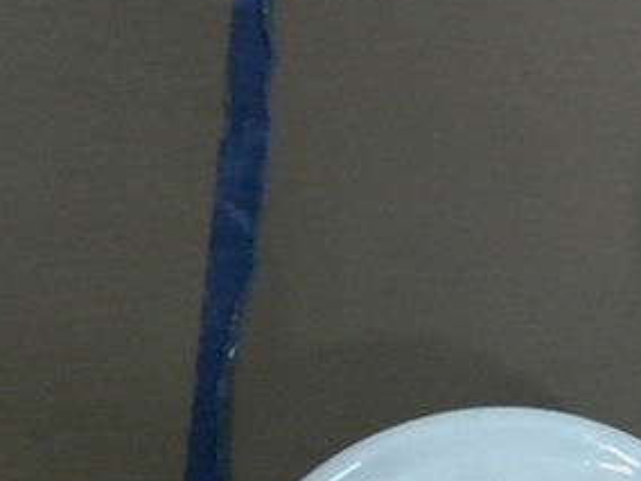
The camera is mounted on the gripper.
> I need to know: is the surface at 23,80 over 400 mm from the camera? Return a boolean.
False
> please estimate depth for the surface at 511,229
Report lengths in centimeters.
21.5
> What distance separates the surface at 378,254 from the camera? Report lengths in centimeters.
21.5
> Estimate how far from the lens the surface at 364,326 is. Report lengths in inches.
8.4
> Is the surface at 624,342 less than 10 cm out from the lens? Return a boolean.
False
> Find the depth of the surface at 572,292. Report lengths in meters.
0.213
